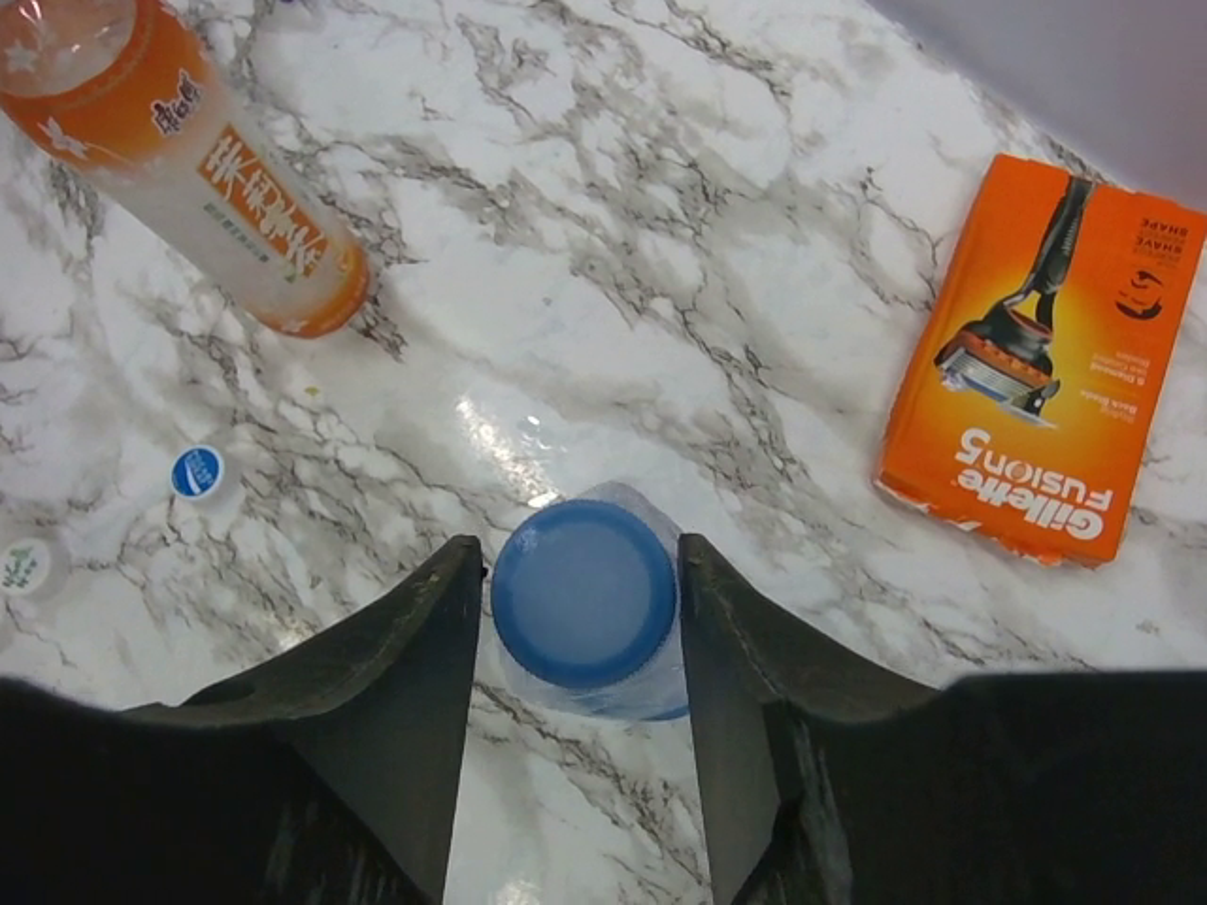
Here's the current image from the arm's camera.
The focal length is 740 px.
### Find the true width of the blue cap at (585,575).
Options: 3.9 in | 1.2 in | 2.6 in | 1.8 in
1.2 in

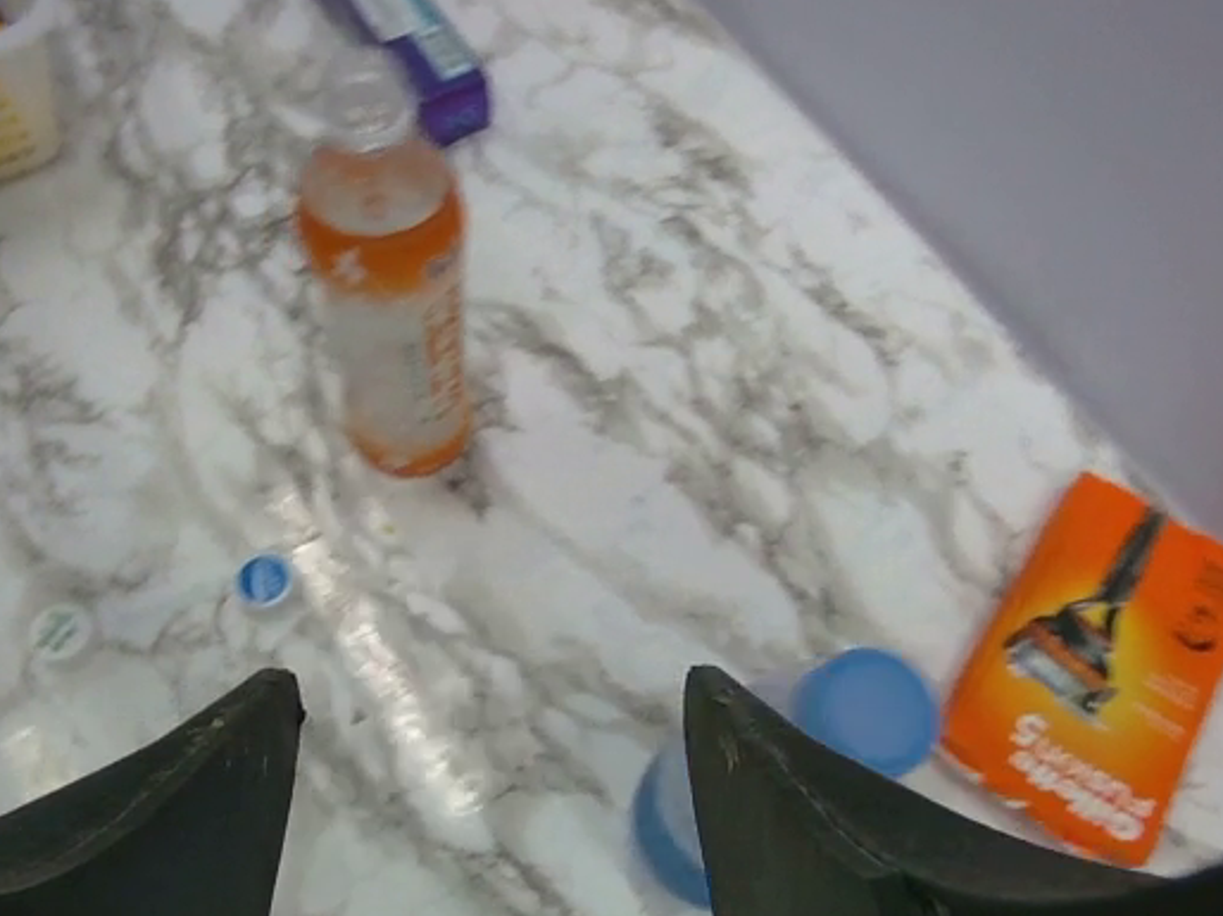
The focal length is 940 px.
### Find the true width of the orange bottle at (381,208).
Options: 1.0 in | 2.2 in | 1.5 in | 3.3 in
2.2 in

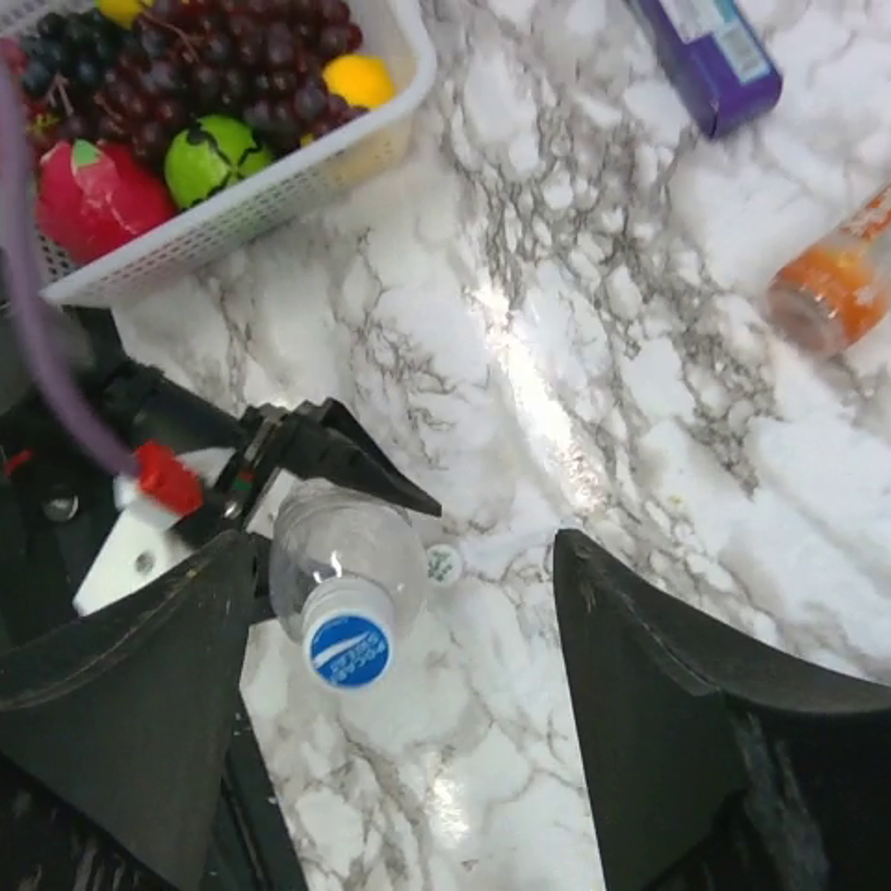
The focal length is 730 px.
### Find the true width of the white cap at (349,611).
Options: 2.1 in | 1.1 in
1.1 in

